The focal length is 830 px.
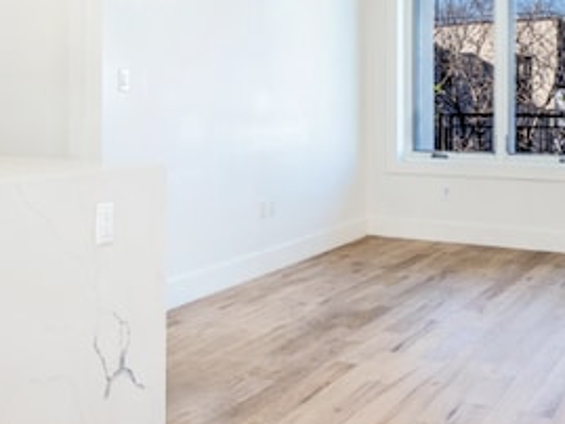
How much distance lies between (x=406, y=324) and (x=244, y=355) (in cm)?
96

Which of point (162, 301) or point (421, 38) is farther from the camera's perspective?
point (421, 38)

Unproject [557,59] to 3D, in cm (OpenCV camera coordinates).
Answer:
(203, -114, 626)

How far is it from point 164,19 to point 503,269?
2791 millimetres

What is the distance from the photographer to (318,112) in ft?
19.8

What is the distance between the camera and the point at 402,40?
22.2 ft

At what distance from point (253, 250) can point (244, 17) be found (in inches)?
57.0

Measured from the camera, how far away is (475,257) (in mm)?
6076

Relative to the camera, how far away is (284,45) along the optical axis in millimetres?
5526

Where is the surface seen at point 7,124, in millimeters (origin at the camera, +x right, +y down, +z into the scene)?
(-1460, -460, 4288)

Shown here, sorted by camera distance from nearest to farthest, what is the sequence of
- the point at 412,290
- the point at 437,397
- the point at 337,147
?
1. the point at 437,397
2. the point at 412,290
3. the point at 337,147

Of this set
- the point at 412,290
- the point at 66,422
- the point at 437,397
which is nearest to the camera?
the point at 66,422

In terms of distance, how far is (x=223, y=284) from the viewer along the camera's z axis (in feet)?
16.0

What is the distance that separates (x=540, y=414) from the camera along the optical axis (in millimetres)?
3091

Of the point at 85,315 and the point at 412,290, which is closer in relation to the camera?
the point at 85,315

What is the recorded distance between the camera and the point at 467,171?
6.57 meters

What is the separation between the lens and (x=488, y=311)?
4.52 metres

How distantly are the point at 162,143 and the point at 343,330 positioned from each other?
1.32m

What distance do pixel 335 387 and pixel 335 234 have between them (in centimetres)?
309

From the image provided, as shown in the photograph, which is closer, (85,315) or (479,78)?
(85,315)

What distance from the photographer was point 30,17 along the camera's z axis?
414 cm

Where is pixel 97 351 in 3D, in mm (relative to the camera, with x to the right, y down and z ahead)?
(-509, 379, 2301)

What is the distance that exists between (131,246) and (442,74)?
15.9 feet
